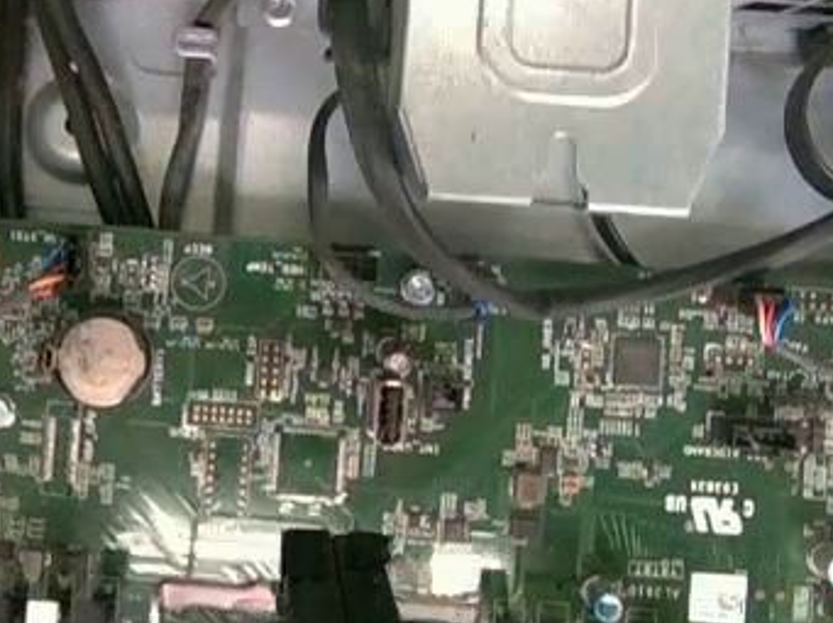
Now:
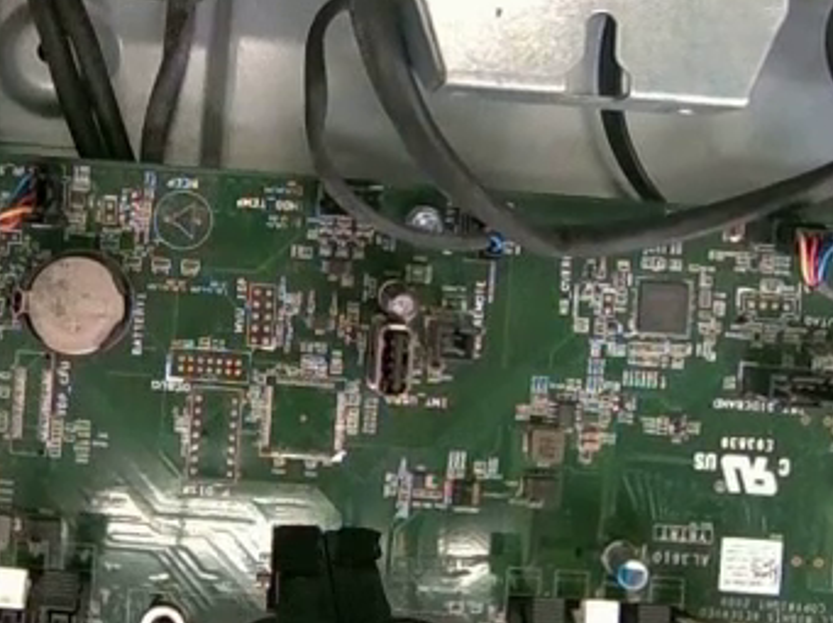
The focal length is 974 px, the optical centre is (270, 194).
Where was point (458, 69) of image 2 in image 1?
[438, 185]
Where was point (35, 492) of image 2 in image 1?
[64, 529]
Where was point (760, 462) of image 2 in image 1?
[727, 504]
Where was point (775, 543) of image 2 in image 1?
[740, 578]
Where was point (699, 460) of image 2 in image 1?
[670, 502]
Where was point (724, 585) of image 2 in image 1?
[693, 616]
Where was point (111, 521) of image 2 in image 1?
[132, 557]
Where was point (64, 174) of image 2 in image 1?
[90, 241]
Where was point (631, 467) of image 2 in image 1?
[607, 508]
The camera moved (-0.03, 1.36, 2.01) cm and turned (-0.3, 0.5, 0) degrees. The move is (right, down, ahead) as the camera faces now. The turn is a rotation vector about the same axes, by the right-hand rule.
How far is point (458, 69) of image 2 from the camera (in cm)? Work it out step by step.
In image 1: (438, 185)
Lens distortion: small
With the camera's turn undone = (438, 185) rotated by (0.3, -0.5, 0) degrees = (429, 180)
Disparity in y = 180 - 69 = 111 px
Pixels from centre = 180 - 194 = -14 px
Depth = (focal length × move down - pixels from centre × move ahead) / disparity = (974 × 1.36 - (-14) × 2.01) / 111 = (1324.64 - (-28.14)) / 111 = 1352.78 / 111 = 12.2 cm
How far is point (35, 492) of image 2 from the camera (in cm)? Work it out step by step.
In image 1: (64, 529)
Lens distortion: small
With the camera's turn undone = (64, 529) rotated by (0.3, -0.5, 0) degrees = (55, 524)
Disparity in y = 524 - 492 = 32 px
Pixels from centre = 524 - 194 = 330 px
Depth = (focal length × move down - pixels from centre × move ahead) / disparity = (974 × 1.36 - 330 × 2.01) / 32 = (1324.64 - 663.3) / 32 = 661.34 / 32 = 20.7 cm
